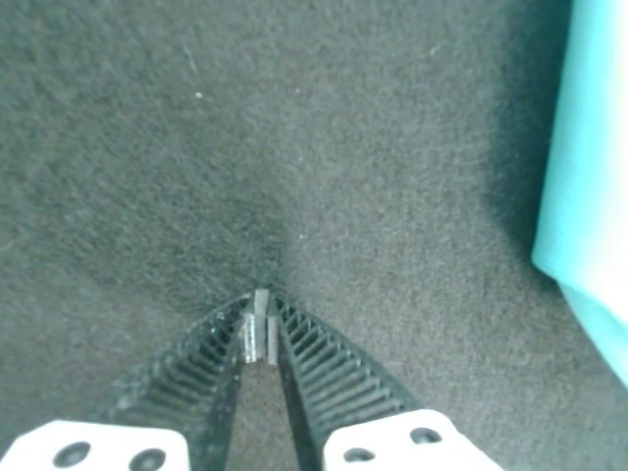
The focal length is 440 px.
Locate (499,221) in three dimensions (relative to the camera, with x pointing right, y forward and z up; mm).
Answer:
(62, 149, 6)

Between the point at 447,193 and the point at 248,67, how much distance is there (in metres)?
0.075

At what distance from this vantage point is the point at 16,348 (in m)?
0.147

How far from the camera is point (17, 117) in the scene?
0.452 ft

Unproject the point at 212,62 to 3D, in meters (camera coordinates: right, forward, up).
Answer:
(-0.031, 0.135, 0.053)

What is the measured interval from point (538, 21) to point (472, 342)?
0.351 ft

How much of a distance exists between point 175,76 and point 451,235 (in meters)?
0.102

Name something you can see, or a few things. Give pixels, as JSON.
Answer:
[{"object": "teal shirt", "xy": [589, 196]}]

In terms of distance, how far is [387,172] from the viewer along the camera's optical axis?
0.143 metres

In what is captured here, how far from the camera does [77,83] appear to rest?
137 mm

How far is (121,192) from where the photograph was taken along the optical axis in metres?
0.141

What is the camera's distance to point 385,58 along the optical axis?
137 millimetres

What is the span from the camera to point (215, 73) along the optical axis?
136mm

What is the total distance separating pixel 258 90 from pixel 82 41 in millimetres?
55

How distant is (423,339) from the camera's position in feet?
0.512
